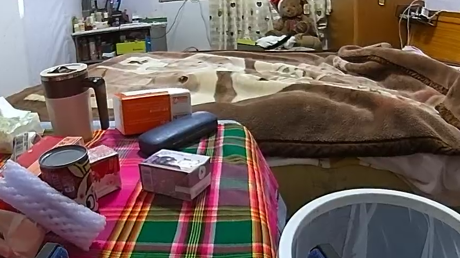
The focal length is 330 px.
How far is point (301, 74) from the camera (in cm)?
134.6
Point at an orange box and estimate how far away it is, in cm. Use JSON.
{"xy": [139, 111], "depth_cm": 56.1}
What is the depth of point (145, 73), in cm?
145.8
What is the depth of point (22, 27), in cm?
190.8
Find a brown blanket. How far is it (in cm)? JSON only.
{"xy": [358, 101], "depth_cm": 75.2}
